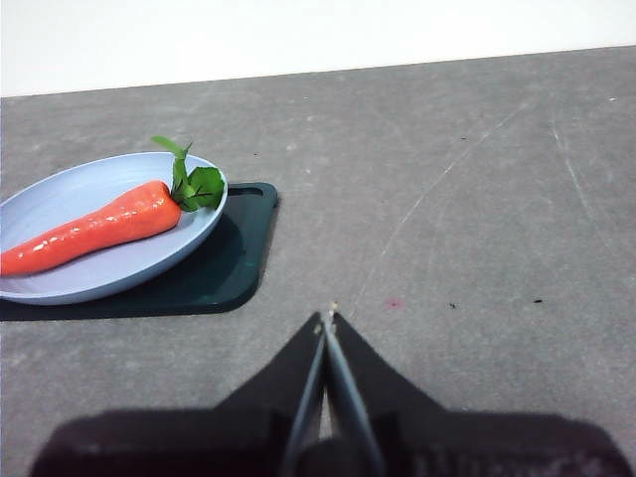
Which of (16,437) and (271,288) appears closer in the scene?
(16,437)

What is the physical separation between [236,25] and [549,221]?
21.86 inches

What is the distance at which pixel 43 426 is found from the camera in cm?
24.2

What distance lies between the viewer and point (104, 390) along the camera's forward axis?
0.26 meters

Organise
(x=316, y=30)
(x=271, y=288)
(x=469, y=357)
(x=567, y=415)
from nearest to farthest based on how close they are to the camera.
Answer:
(x=567, y=415) → (x=469, y=357) → (x=271, y=288) → (x=316, y=30)

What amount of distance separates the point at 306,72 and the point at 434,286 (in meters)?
0.53

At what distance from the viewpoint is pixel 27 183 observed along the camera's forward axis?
1.594ft

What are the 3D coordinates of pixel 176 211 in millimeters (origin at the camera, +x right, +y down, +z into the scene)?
(-119, -21, 356)

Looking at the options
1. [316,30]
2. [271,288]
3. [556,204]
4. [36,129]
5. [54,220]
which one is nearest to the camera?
[271,288]

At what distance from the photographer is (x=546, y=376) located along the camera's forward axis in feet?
0.78

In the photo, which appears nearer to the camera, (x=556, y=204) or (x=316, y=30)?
(x=556, y=204)

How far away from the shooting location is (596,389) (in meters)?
0.23

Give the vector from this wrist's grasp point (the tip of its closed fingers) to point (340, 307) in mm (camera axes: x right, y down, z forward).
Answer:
(8, 17, 170)

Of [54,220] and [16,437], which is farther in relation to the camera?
[54,220]

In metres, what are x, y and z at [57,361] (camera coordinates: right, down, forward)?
(-0.167, 0.077, 0.279)

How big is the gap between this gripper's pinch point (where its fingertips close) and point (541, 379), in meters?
0.17

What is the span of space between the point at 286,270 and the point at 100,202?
203 millimetres

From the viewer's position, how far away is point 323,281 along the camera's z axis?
315mm

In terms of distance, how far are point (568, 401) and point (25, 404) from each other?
11.57 inches

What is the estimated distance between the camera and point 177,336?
287 mm

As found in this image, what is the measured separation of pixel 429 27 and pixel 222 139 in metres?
0.37

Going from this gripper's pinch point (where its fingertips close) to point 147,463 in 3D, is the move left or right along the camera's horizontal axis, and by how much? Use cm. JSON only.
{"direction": "left", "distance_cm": 2.2}

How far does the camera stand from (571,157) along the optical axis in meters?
0.42

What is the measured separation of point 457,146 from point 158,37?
0.51m

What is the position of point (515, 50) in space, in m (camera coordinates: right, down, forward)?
(0.289, -0.286, 0.689)

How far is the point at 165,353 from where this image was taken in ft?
0.91

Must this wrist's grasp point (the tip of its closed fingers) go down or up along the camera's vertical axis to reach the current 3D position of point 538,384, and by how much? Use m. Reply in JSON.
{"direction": "down", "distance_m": 0.047}
